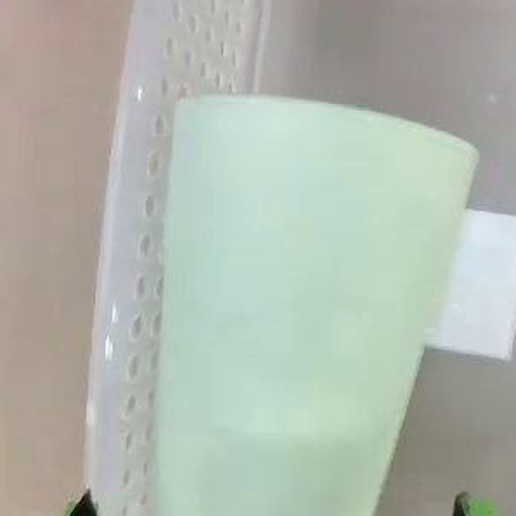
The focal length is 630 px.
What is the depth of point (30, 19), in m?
0.26
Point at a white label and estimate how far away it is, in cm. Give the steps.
Location: (489, 286)
Endpoints: (468, 354), (497, 213)
Apparent size = sqrt((497 - 468)^2 + (354 - 213)^2) = 144 px
Real size ≈ 5.2 cm
Distance from the camera = focal length * real size / apparent size = 630 * 5.2 / 144 = 22.8 cm
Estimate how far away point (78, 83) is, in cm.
25.5
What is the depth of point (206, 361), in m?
0.15
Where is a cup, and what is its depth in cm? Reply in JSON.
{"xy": [295, 369], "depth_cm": 14.1}
